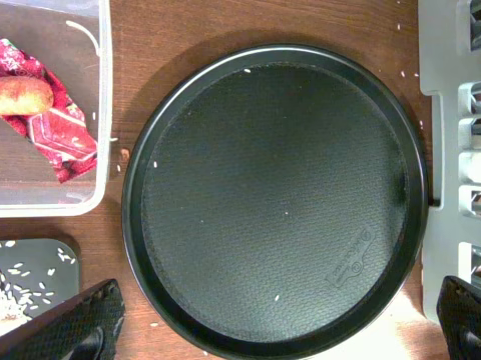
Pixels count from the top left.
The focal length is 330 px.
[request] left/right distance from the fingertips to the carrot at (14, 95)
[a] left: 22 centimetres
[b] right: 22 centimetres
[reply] a
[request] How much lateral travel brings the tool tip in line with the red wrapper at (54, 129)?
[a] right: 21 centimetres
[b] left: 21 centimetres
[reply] b
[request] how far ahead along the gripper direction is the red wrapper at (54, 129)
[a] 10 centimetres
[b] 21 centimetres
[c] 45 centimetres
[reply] b
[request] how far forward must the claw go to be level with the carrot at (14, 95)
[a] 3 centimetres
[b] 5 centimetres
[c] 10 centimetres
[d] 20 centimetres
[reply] d
